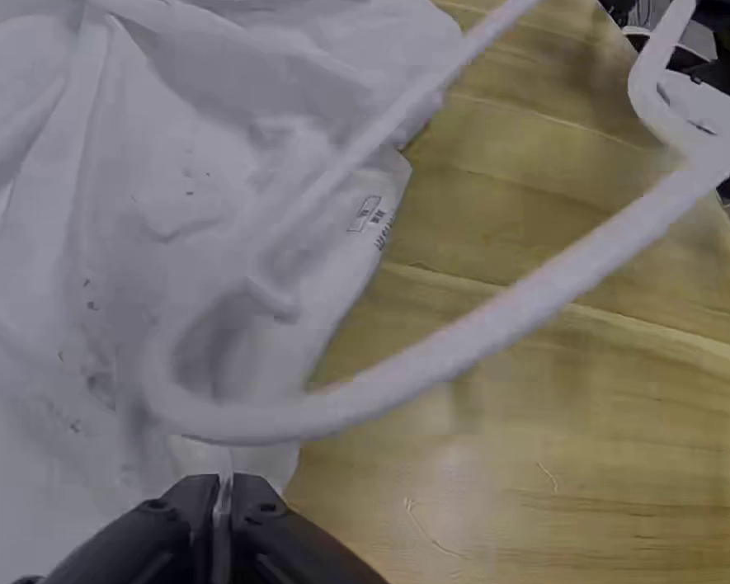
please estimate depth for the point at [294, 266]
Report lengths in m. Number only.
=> 0.167
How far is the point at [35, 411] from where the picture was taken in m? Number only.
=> 0.117
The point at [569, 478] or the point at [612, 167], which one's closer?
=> point at [569, 478]
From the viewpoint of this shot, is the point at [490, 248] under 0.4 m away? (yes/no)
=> Yes
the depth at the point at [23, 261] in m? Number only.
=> 0.140
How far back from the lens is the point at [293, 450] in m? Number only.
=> 0.135
